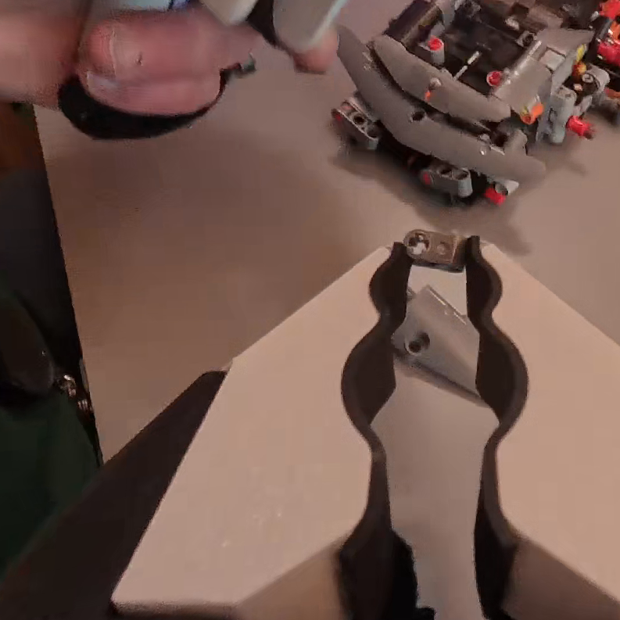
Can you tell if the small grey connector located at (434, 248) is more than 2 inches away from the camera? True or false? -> True.
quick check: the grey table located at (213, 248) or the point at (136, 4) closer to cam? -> The point at (136, 4).
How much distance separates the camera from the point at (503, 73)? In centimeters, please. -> 24.0 centimeters.
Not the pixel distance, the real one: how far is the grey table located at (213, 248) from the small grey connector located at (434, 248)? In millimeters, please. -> 138 millimeters.
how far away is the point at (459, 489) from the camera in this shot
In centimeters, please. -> 20.1 centimeters.
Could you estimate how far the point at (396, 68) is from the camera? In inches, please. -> 10.1 inches.
